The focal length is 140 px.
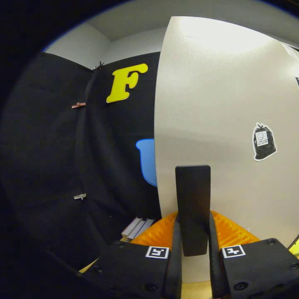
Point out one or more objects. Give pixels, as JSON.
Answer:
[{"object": "yellow-green ball", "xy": [297, 245]}, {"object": "cream shoe cabinet door", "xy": [234, 125]}]

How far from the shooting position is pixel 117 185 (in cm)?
78.8

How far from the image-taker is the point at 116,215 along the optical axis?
0.806 m

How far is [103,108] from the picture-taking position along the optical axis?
814 millimetres

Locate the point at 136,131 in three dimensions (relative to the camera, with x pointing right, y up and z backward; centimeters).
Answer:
(-7.3, 11.1, -74.3)

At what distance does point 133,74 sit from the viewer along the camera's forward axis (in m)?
0.734

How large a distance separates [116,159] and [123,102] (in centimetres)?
37.9

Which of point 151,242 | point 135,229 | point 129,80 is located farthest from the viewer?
point 129,80

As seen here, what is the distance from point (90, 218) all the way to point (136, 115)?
866 mm

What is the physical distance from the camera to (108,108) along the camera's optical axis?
2.623ft

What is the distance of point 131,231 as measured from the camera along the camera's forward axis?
0.412 meters

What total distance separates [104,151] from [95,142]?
0.313 ft

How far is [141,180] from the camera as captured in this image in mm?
743

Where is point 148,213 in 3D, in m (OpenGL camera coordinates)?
(-0.033, -0.429, -0.739)

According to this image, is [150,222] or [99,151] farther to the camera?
[99,151]

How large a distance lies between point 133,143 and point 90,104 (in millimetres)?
480

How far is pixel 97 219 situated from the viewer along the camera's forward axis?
2.708 ft

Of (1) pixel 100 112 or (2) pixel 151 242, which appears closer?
(2) pixel 151 242
